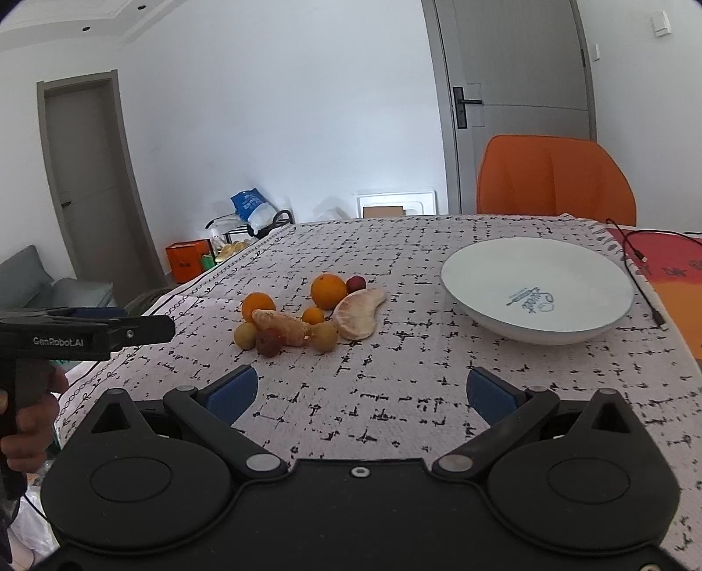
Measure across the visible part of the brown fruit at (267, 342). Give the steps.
Actual size ≈ 2.7 cm
Edge pixels: (264, 330), (272, 357)
Size in the image = √((272 − 264)² + (357 − 330)²) = 28 px
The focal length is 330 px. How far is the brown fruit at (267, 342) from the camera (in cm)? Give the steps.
Distance from the camera = focal length × actual size ÷ size in the image = 330 × 2.7 ÷ 28 = 31.8 cm
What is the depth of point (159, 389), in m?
0.267
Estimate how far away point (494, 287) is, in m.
0.339
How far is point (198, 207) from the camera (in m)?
2.265
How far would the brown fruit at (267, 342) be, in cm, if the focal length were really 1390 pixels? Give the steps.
Distance from the camera = focal length × actual size ÷ size in the image = 1390 × 2.7 ÷ 28 = 134.0 cm
